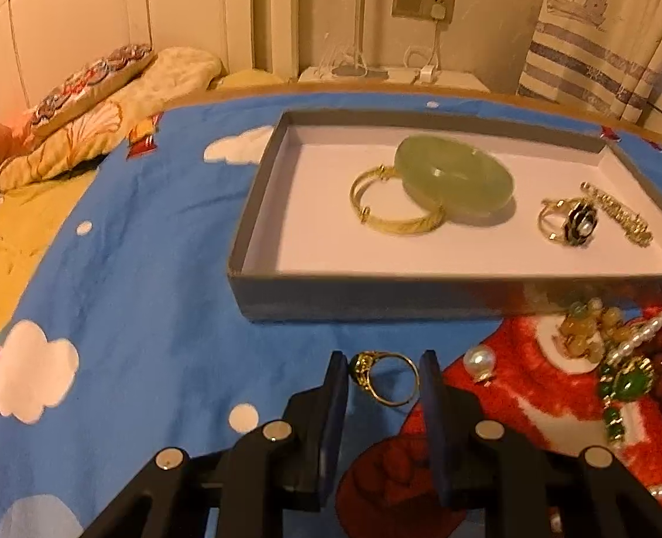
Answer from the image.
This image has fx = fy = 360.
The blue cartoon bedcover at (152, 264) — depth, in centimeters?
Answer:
The camera is 18.9 cm from the blue cartoon bedcover at (152, 264).
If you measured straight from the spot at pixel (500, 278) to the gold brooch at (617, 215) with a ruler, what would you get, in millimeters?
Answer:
roughly 163 mm
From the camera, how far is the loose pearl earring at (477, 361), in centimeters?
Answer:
About 13.5 cm from the camera.
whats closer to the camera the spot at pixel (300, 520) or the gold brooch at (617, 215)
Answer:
the spot at pixel (300, 520)
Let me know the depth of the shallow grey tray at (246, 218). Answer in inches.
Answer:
Roughly 6.6 in from the viewpoint.
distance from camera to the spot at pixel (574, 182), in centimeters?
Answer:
That's 24.0 cm.
